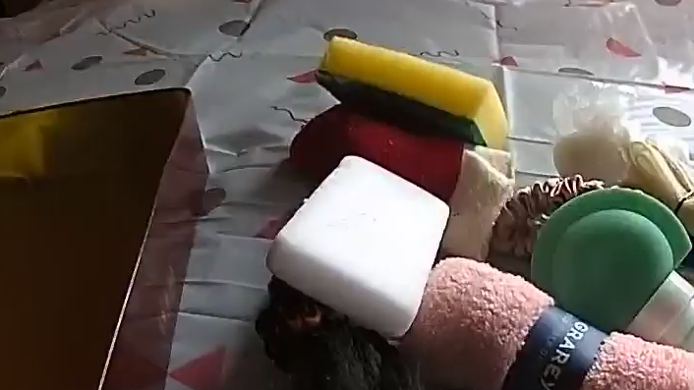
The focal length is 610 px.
more distant: the green puff seen at (604,251) or the yellow-green sponge = the yellow-green sponge
length (the yellow-green sponge) = 10.6 cm
range to the red cloth seen at (424,158) = 30.4 cm
object width the yellow-green sponge = 3.7 cm
distance from camera to the white foam block = 23.0 cm
real distance the yellow-green sponge seen at (402,87) to the red cloth seen at (424,158) = 4.2 cm
3D distance between the white foam block seen at (364,238) and the green puff seen at (604,251) = 10.1 cm
